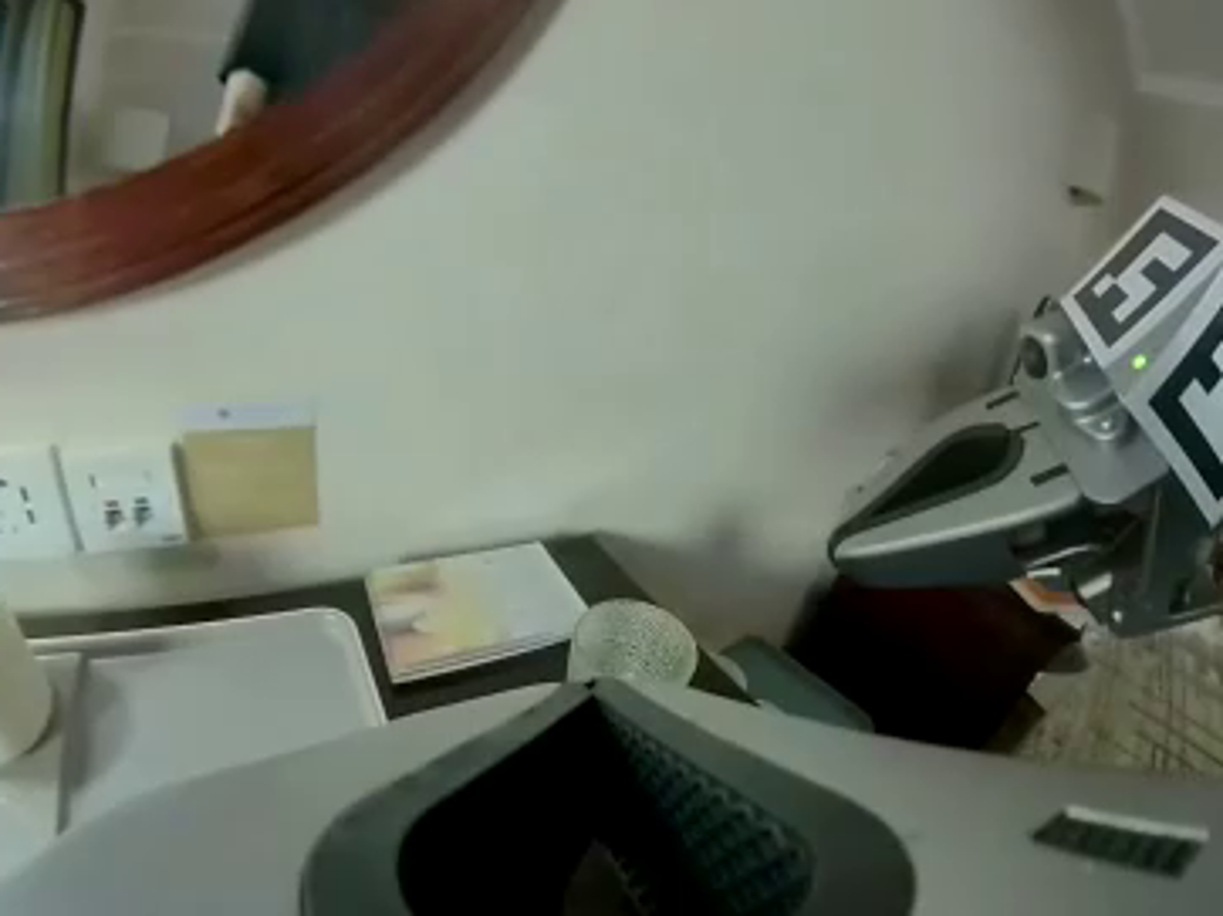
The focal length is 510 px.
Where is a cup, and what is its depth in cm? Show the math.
Position in the image: (626, 647)
Edge pixels: (573, 638), (698, 646)
Size in pixels = √((698 − 573)² + (646 − 638)²) = 125 px
True size ≈ 8.1 cm
Distance from the camera = focal length × true size / size in pixels = 510 × 8.1 / 125 = 33.0 cm
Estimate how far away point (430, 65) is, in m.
0.30
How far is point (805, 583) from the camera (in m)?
1.00
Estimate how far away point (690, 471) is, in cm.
64.3
